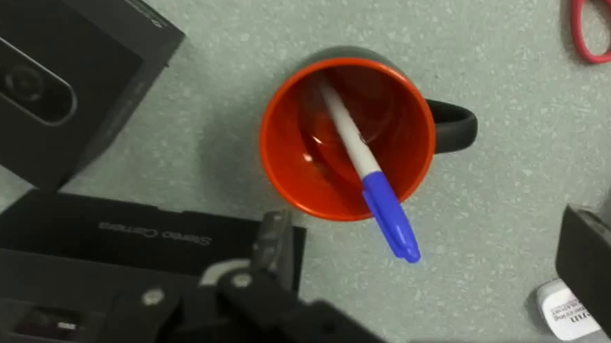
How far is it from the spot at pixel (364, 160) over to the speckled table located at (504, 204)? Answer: I'd say 14.9 centimetres.
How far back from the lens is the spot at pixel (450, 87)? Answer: It's 32.8 centimetres away.
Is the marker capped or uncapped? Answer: Capped
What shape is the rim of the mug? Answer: Round
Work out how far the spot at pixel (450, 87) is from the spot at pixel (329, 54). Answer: Best guess: 8.9 centimetres.
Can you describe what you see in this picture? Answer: A black mug with an orange-red inside holds a white and blue marker on a speckled grey surface, with black boxes on the left and part of a gripper at the bottom.
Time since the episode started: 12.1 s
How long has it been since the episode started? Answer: 12.1 s
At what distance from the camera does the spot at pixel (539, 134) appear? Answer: 33.6 centimetres or so.
